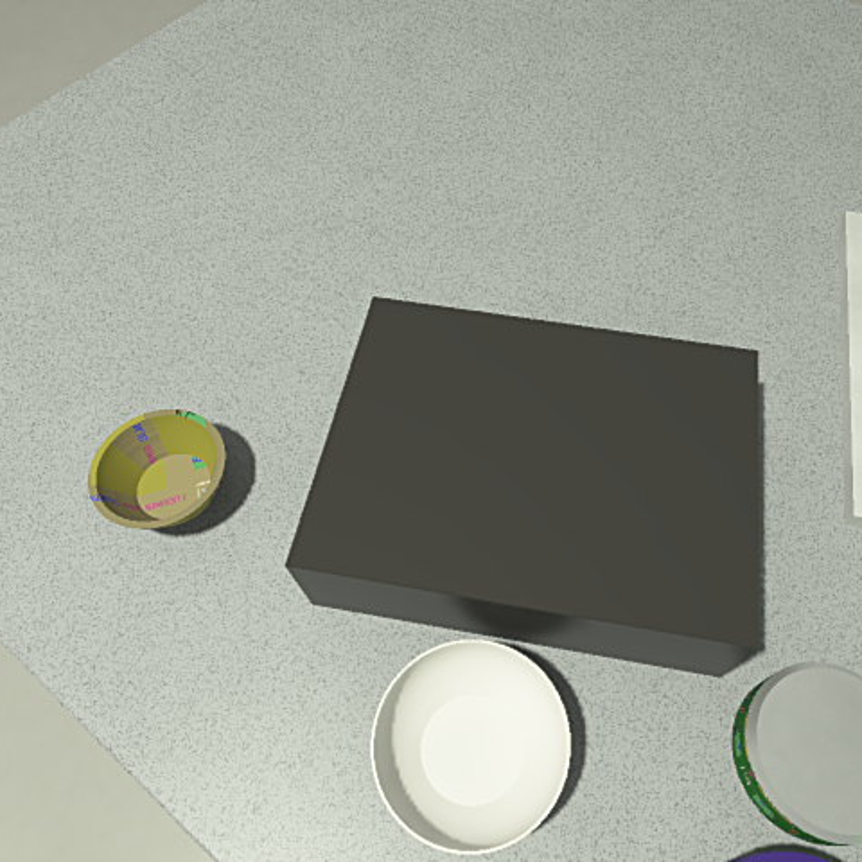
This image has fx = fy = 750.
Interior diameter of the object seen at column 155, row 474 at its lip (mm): 72 mm
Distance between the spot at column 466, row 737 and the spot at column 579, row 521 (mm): 133 mm
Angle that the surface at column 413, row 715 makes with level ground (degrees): 40°
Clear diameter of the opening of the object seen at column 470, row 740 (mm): 97 mm
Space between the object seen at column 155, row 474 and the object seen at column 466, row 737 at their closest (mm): 155 mm
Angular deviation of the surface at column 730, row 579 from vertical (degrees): 90°
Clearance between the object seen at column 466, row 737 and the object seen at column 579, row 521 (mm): 12 mm
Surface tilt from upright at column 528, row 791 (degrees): 48°
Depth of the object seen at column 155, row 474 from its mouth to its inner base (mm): 27 mm
